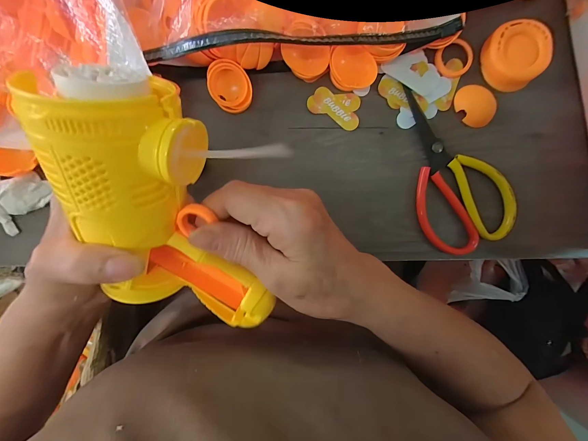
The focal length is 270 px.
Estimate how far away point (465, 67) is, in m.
0.260
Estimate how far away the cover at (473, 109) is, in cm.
26.6
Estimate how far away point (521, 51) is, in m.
0.251
